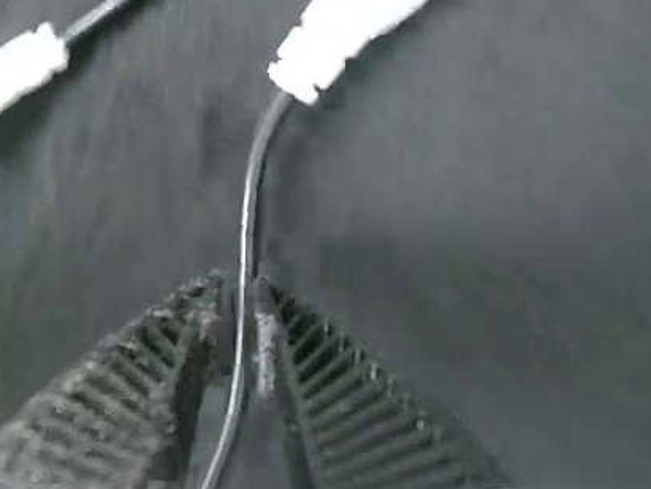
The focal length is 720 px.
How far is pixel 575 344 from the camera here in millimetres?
146

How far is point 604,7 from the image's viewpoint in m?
0.132

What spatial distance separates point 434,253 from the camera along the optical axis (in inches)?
5.64

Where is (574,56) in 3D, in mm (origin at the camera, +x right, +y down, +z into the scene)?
(46, -35, 134)

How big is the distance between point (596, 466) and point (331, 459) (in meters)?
0.082

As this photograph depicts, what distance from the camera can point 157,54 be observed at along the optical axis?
0.137 meters

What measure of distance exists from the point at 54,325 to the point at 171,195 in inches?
1.50

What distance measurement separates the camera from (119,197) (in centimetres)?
14.3

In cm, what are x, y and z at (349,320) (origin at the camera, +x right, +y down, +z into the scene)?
(0.5, 1.5, 14.7)

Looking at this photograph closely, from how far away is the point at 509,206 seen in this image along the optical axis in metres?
0.141

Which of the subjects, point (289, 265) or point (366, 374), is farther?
point (289, 265)

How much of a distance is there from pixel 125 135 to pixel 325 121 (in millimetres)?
40

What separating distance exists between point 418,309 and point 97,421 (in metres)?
0.072

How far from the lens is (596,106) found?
136mm

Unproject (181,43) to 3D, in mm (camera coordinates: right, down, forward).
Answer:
(-28, -39, 136)

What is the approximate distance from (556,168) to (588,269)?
0.068 feet

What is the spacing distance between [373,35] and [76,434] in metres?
0.087

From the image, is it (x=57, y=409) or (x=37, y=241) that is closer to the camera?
(x=57, y=409)

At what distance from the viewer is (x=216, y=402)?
151 millimetres

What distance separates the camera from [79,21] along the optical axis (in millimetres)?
135

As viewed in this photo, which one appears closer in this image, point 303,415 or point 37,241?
point 303,415
